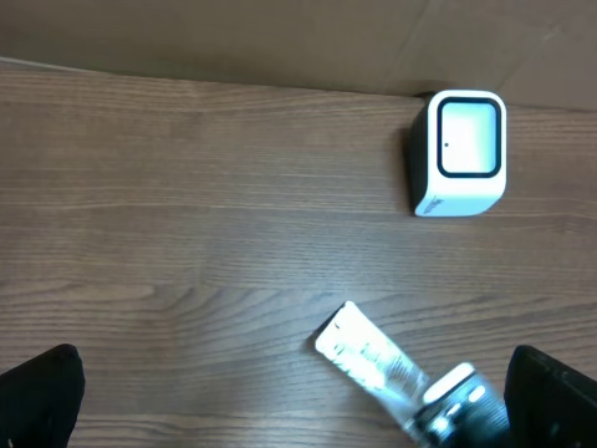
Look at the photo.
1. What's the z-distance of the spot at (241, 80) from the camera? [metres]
About 0.500 m.
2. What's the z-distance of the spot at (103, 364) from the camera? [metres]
About 0.387 m.
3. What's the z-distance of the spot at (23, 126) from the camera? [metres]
About 0.449 m.
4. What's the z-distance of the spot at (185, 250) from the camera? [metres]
About 0.431 m.
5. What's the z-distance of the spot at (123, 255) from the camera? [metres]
About 0.421 m.
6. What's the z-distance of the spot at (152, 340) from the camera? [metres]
About 0.400 m.
